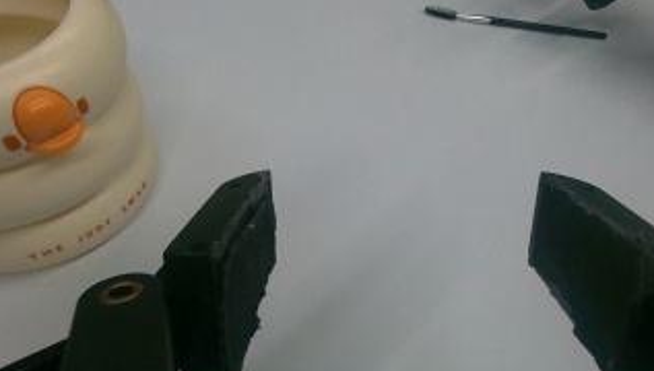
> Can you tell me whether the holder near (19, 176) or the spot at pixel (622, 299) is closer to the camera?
the spot at pixel (622, 299)
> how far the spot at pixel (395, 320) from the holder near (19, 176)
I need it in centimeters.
16.1 cm
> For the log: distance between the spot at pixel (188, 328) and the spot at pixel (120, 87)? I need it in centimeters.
13.5 cm
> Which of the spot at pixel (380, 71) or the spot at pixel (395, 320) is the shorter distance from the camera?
the spot at pixel (395, 320)
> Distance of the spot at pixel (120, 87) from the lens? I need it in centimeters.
18.0 cm
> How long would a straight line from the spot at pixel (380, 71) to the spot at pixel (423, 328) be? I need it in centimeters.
18.1 cm
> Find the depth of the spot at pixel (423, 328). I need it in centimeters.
21.2 cm
